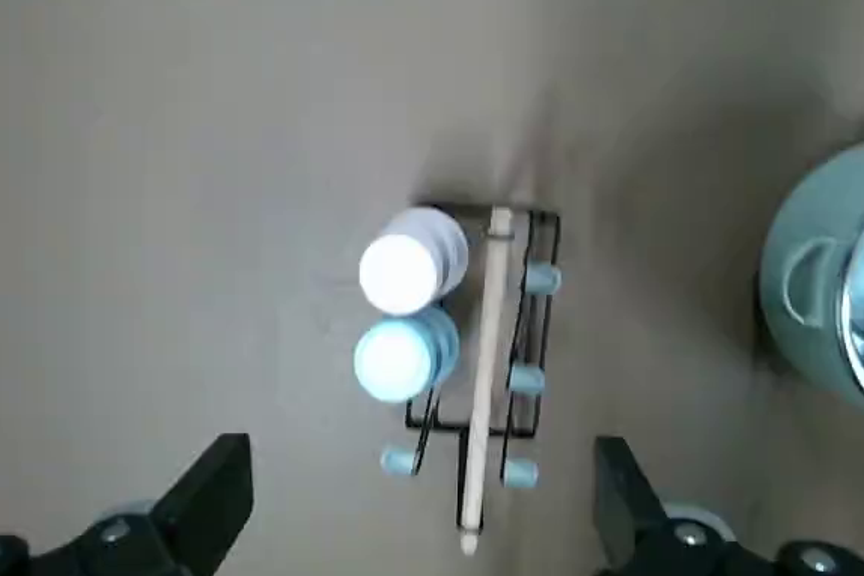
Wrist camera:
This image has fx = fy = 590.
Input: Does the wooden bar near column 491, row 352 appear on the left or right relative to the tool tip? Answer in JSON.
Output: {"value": "right"}
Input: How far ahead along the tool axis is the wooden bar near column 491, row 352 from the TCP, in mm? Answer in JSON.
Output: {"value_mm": 244}
